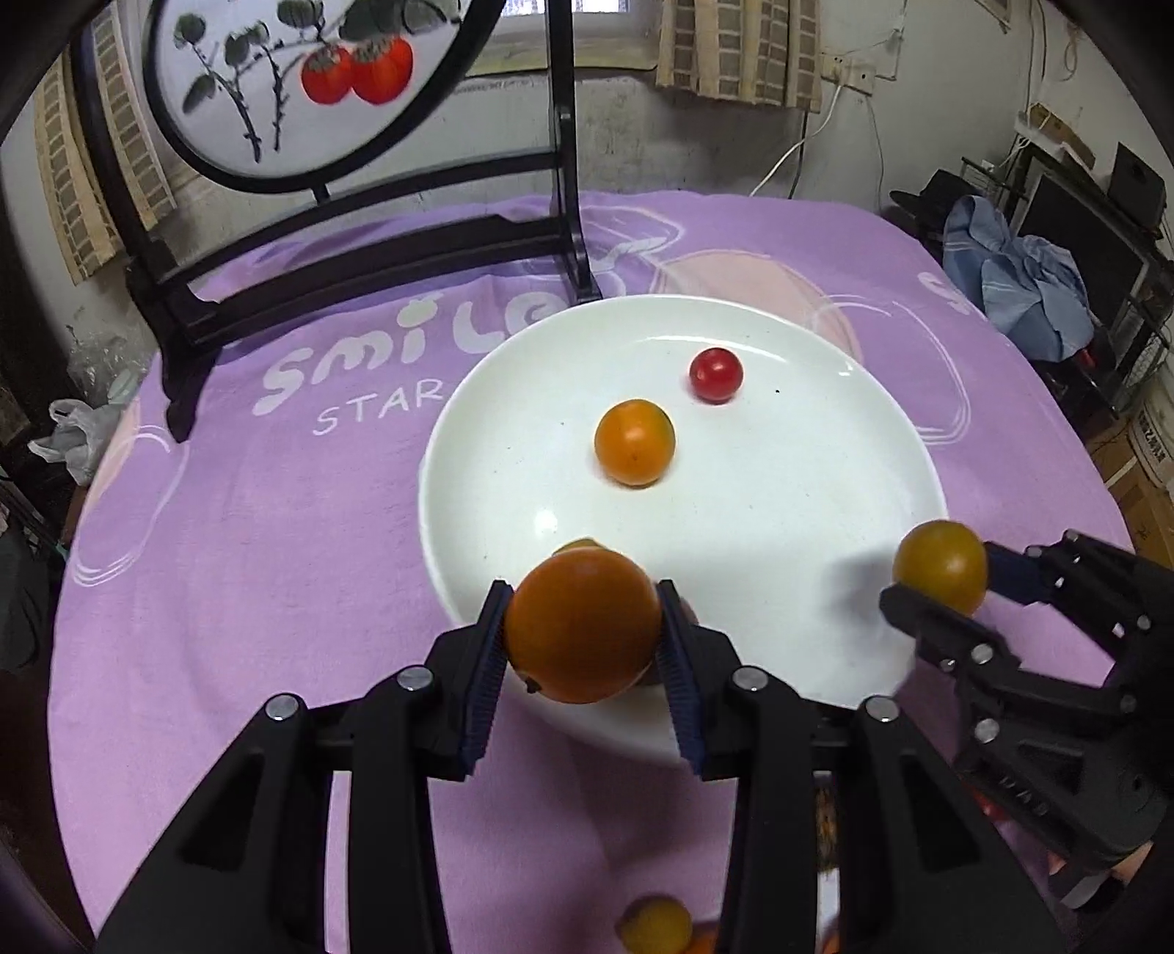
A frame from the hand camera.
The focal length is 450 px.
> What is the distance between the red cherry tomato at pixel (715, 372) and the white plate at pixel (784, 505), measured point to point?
0.079 metres
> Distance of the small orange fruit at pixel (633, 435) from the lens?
0.196 metres
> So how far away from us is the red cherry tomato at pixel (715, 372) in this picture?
0.230 metres
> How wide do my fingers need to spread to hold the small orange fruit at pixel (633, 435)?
0.037 metres
